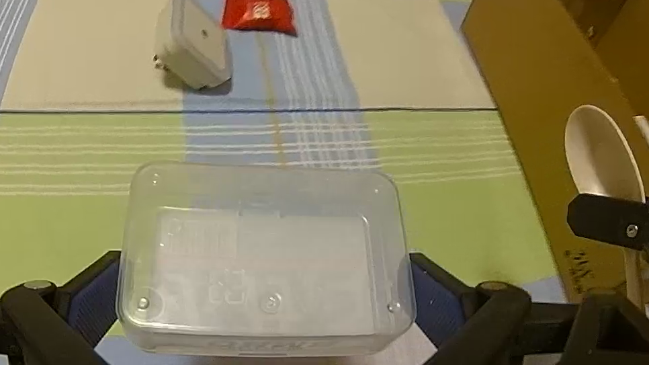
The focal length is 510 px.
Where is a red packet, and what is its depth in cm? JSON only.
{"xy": [258, 12], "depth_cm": 44.9}
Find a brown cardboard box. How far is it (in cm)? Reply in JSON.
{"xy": [561, 30], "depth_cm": 34.7}
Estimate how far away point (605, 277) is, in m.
0.286
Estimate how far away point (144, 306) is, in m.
0.123
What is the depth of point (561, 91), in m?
0.349
